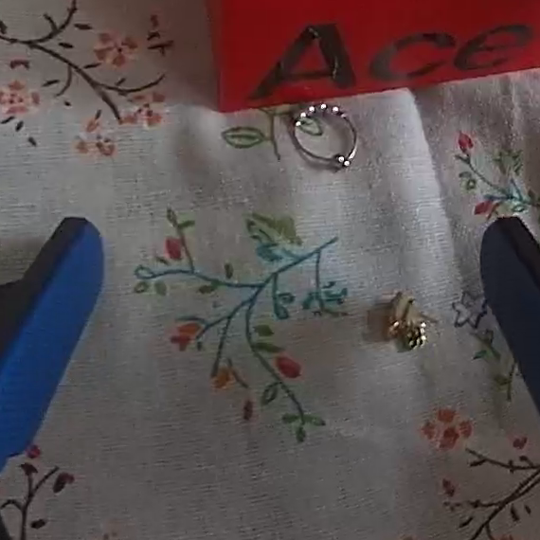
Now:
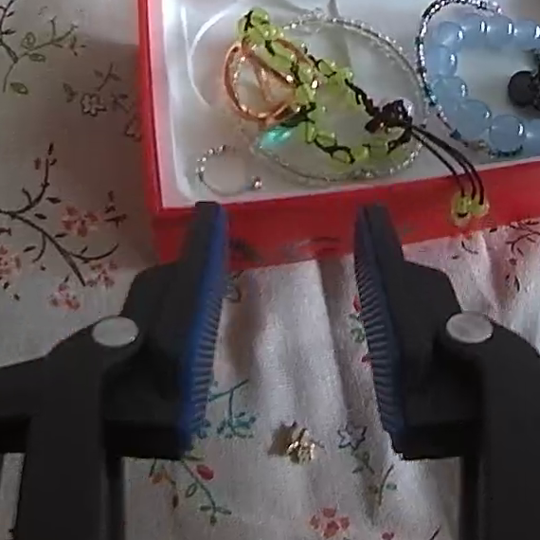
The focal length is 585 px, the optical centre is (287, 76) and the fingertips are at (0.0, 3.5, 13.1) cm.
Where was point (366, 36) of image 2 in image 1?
out of view
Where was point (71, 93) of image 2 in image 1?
out of view
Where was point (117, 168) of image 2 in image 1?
out of view
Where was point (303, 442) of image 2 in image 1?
[410, 320]
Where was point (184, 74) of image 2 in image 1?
out of view
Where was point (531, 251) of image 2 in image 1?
out of view
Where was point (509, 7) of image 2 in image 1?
out of view
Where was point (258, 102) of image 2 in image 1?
out of view
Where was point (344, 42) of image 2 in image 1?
out of view
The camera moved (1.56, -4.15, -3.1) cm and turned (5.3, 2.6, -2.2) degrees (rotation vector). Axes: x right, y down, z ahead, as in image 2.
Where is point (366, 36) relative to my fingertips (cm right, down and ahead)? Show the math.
Match in image 1: out of view, so can't triangulate
Depth ~ 19.3 cm
Right of the camera = (x - centre x) * depth / focal length = (366 - 287) * 19.3 / 585 = 2.6 cm
Down from the camera = (y - centre y) * depth / focal length = (36 - 76) * 19.3 / 585 = -1.3 cm
Offset = (right, down, depth) - fingertips = (2.6, -1.3, 19.3) - (0.0, 3.5, 13.1) = (2.6, -4.8, 6.2) cm
Would the fingertips close on that exact spot? no
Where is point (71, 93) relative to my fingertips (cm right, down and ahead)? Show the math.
Match in image 1: out of view, so can't triangulate
Depth ~ 19.4 cm
Right of the camera ~ -7.5 cm
Down from the camera ~ 0.6 cm
Offset = (right, down, depth) - fingertips = (-7.5, 0.6, 19.4) - (0.0, 3.5, 13.1) = (-7.5, -2.9, 6.3) cm
Would the fingertips close on that exact spot? no
